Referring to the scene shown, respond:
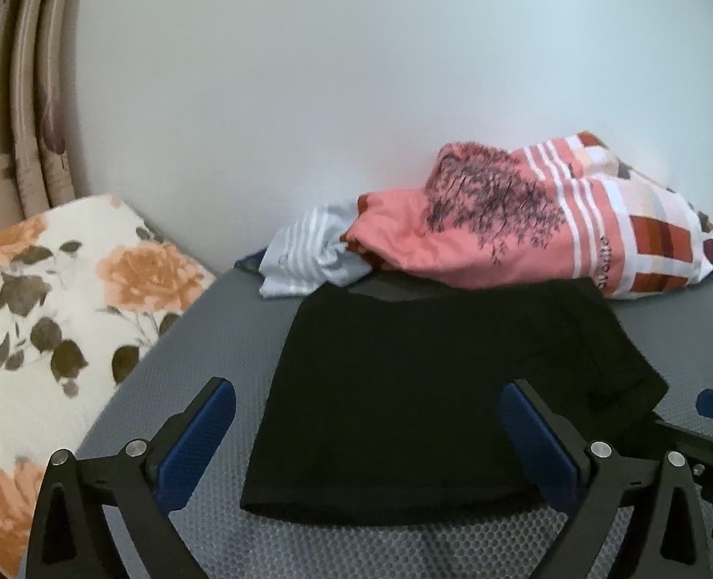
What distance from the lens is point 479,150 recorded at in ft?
1.328

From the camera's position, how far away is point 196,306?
396 millimetres

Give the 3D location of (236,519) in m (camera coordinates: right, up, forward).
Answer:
(-0.078, -0.147, 0.154)

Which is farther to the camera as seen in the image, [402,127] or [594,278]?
[402,127]

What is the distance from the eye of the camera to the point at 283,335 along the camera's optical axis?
1.077ft

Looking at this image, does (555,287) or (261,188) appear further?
(261,188)

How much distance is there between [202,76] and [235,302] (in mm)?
382

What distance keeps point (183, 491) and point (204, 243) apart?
0.553 metres

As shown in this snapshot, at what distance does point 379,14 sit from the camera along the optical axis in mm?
323

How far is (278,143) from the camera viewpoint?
0.449 metres

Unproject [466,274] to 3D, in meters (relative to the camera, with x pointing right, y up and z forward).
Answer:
(0.120, 0.017, 0.333)

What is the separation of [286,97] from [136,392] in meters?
0.438

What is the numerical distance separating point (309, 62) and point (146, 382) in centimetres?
46.4

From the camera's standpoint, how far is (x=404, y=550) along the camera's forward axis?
135 millimetres

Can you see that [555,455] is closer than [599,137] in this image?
Yes

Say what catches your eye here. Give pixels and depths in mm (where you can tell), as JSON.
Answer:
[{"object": "floral cushion", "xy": [57, 299]}, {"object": "pale striped garment", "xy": [310, 258], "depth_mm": 384}]

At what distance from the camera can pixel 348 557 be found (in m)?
0.134

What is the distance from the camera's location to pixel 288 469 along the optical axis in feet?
0.539
